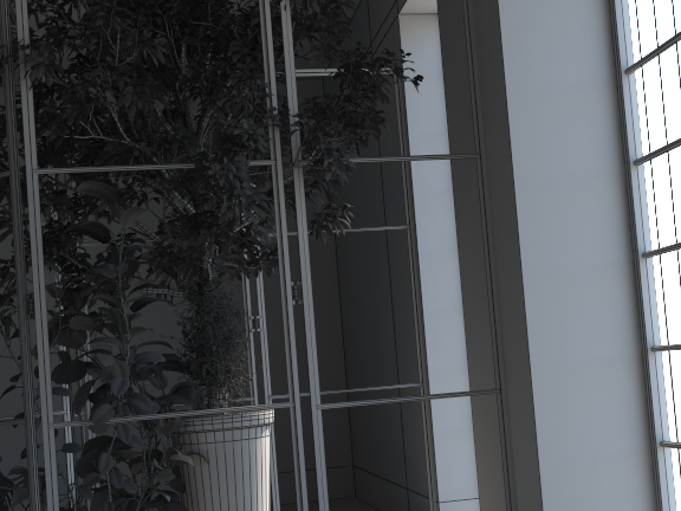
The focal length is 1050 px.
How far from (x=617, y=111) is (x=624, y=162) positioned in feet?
0.78

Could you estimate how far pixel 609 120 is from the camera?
188 inches

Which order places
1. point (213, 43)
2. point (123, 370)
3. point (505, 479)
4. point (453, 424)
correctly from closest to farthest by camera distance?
point (123, 370) → point (505, 479) → point (213, 43) → point (453, 424)

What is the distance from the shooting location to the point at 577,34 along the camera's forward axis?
4794 mm

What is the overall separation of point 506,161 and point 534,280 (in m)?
0.56

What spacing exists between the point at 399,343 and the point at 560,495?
144 inches

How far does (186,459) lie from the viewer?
5.15 m

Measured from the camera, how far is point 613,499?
14.9ft

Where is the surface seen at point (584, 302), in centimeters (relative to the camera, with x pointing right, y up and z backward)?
(109, -21, -464)

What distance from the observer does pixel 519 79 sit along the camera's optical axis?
4.72 m

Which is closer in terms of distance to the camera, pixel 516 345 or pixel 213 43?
pixel 516 345

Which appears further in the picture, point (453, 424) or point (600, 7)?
point (453, 424)

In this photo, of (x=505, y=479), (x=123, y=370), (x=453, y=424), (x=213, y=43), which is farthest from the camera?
(x=453, y=424)

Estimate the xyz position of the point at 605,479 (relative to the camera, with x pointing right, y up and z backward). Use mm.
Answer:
(1178, -994, -4559)

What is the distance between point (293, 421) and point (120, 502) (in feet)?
3.33

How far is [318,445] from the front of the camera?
4749 millimetres

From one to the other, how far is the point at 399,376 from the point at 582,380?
3.67 metres

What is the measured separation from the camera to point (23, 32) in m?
4.77

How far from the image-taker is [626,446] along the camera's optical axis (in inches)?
181

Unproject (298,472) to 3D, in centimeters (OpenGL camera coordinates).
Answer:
(-19, -99, -473)

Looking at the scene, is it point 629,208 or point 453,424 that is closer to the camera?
point 629,208

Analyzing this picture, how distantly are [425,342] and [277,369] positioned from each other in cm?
357

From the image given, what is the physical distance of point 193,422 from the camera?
5.38 m
